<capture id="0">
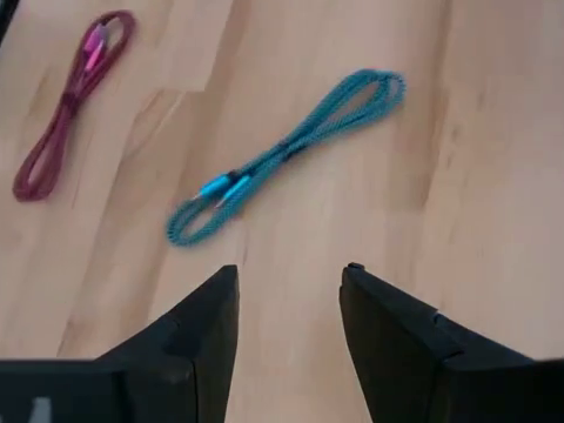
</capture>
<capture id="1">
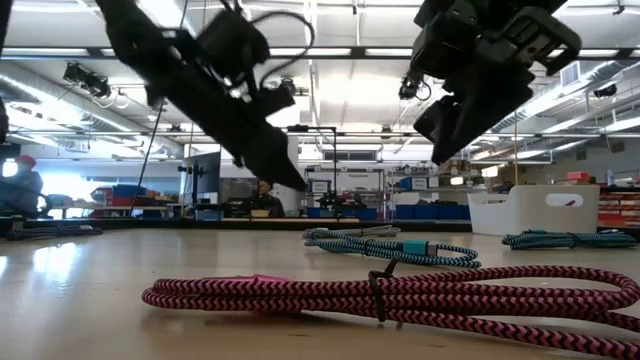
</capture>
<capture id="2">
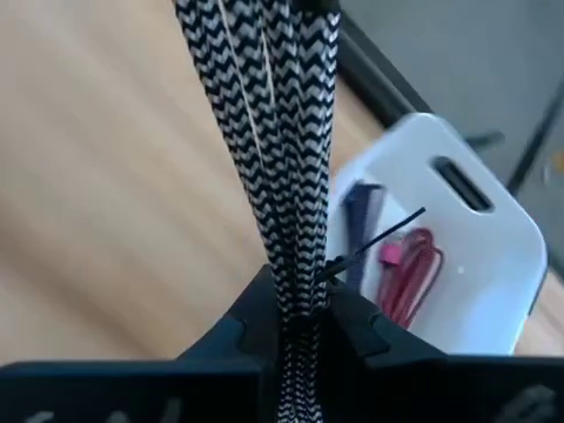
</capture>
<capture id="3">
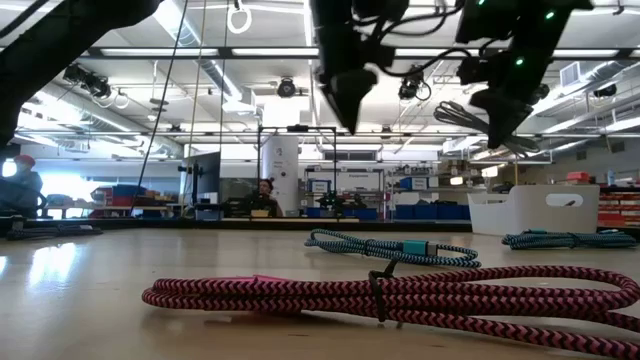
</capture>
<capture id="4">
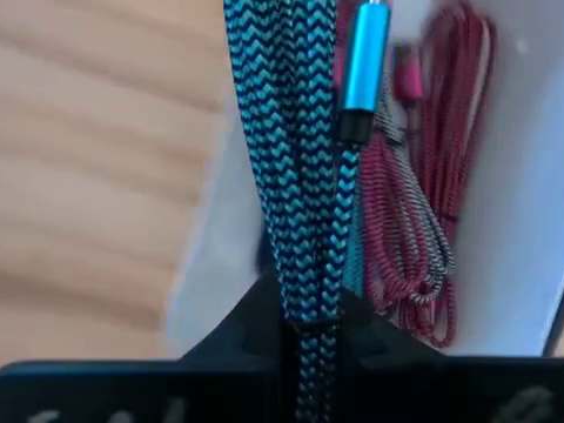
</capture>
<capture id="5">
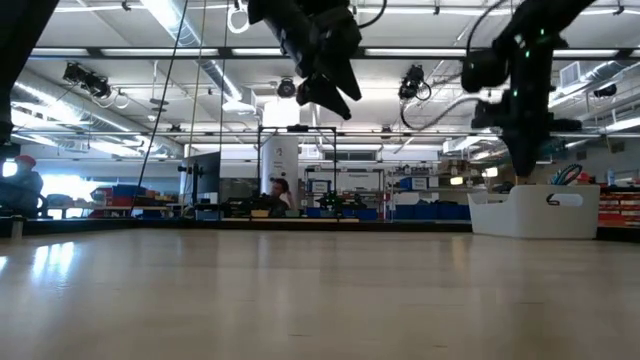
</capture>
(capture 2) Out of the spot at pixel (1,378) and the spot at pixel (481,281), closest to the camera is the spot at pixel (1,378).
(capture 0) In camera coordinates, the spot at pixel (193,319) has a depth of 7.1 centimetres.
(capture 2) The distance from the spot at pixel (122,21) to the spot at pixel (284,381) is 27.2 centimetres.
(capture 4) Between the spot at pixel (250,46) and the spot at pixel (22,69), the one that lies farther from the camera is the spot at pixel (22,69).
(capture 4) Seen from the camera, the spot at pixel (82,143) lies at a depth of 20.2 centimetres.
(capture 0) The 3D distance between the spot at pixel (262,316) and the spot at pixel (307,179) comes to 7.7 centimetres.
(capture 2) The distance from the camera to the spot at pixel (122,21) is 26.1 centimetres.
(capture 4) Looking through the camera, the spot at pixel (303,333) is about 7.8 centimetres away.
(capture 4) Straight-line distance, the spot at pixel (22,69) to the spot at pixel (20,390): 21.9 centimetres.
